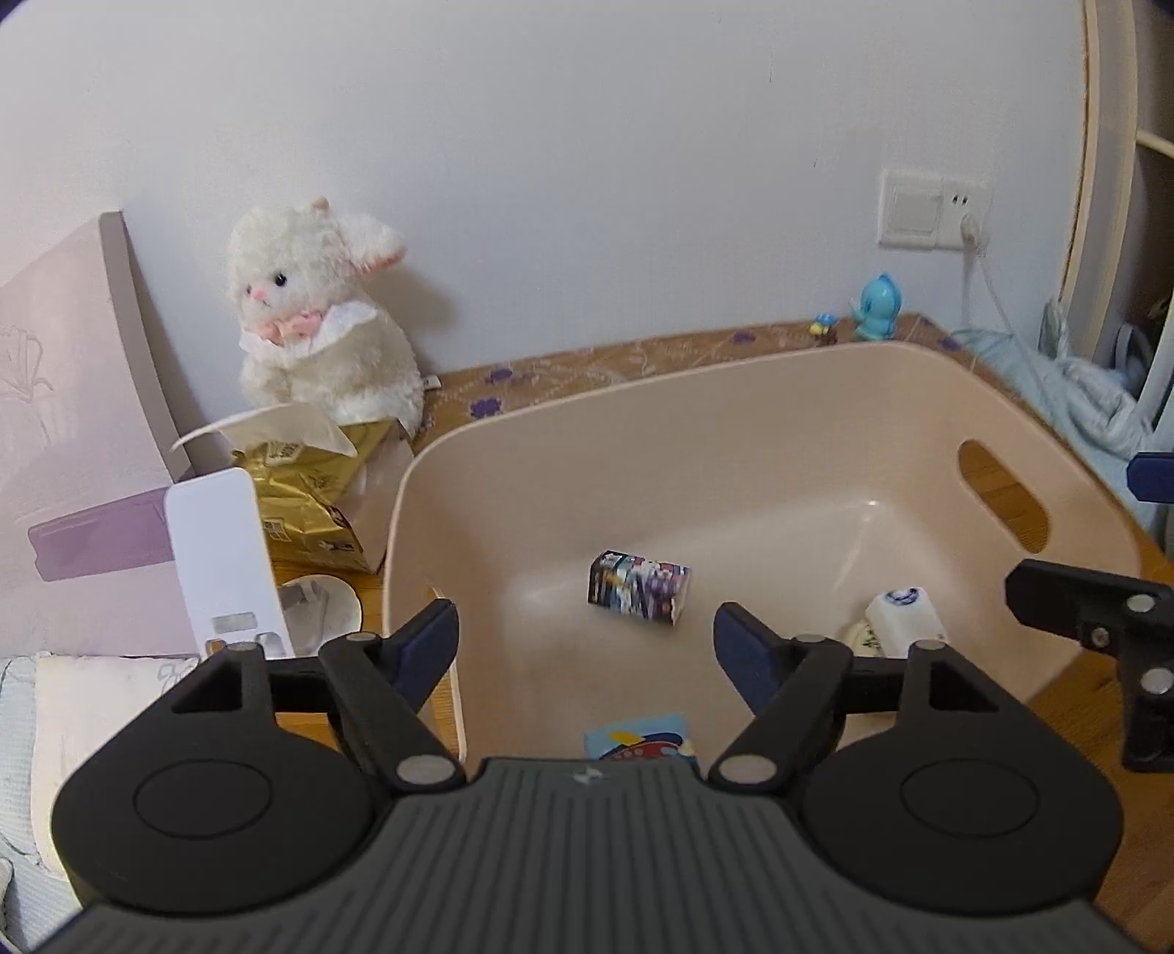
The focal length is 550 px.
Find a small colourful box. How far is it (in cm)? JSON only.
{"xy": [639, 588], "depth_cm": 28.1}
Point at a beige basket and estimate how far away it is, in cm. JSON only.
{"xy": [734, 441], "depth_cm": 29.2}
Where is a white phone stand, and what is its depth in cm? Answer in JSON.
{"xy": [221, 558], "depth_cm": 23.9}
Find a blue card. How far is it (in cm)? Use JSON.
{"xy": [639, 738], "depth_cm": 22.1}
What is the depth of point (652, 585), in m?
0.279
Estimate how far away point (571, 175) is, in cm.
43.3
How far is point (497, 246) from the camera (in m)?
0.467
